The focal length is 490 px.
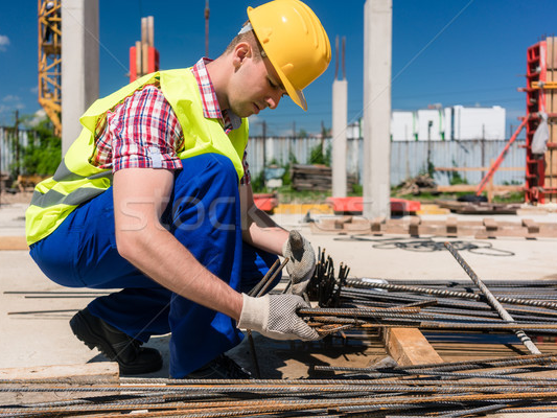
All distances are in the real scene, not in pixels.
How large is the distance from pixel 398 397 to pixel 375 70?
7.51m

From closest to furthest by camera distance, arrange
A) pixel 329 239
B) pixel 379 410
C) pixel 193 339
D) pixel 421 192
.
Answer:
pixel 379 410, pixel 193 339, pixel 329 239, pixel 421 192

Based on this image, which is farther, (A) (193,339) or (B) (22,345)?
(B) (22,345)

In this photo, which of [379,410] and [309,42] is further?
[309,42]

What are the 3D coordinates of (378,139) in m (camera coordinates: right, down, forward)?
(1.74, -1.21, 8.58)

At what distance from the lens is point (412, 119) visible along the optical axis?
128 ft

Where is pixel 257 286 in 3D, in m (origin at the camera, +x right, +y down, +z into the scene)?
(-0.08, 0.31, 1.94)

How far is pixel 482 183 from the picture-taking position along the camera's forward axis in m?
15.5

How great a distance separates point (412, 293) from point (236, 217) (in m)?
1.28

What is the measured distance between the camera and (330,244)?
6.03 metres

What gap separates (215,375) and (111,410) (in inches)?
17.2

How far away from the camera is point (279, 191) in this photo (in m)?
18.0

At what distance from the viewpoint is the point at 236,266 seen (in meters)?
1.80

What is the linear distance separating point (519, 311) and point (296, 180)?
54.0 ft

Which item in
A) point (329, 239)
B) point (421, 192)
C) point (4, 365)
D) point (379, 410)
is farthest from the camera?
point (421, 192)

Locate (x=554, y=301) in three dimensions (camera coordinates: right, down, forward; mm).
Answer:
(1378, 462, 2500)

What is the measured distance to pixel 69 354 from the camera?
2.26 metres

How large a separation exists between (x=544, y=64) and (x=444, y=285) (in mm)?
12311

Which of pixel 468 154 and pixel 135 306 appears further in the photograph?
pixel 468 154

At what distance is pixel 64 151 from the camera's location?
706 cm

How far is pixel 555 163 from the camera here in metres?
13.3

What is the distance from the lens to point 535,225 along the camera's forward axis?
665 cm

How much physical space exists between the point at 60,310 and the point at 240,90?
1.87 m
